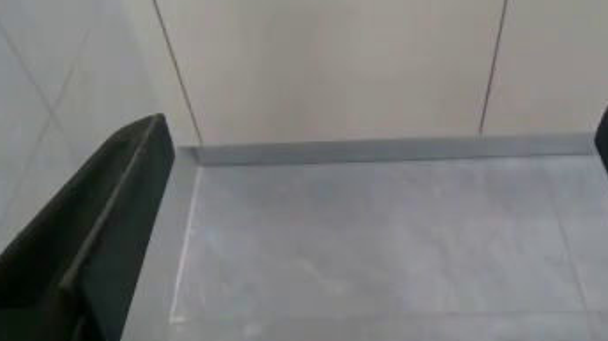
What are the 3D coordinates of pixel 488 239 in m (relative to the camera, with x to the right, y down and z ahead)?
(0.263, 0.097, 0.807)

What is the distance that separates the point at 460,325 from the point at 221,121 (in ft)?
1.332

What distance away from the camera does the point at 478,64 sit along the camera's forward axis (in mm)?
700

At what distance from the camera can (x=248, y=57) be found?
0.685 metres

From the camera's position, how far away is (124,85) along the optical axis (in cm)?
62.9

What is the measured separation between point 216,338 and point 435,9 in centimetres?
47.7

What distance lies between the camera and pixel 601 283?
756 mm

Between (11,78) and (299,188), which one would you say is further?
(299,188)

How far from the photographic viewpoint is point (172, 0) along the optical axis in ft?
2.050

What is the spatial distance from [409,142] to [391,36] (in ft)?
0.809

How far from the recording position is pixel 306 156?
89.3 cm

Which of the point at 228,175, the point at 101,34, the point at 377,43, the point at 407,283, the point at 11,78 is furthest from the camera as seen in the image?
the point at 228,175

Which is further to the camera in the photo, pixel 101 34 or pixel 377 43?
pixel 377 43

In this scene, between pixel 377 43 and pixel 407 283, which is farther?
pixel 407 283

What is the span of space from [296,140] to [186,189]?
17.7 cm

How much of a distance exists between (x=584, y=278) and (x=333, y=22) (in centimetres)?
48.2

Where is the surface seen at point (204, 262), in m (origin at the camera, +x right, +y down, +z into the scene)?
(-0.132, 0.123, 0.791)

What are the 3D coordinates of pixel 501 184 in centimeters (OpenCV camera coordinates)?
(30.2, 2.1, 86.7)

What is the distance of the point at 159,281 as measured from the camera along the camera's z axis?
74.2 cm

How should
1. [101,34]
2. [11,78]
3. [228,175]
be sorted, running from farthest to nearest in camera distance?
[228,175]
[101,34]
[11,78]

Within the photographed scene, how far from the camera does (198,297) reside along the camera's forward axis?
30.18 inches

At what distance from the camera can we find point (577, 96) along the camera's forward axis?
2.431 ft

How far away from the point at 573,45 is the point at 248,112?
0.413 meters
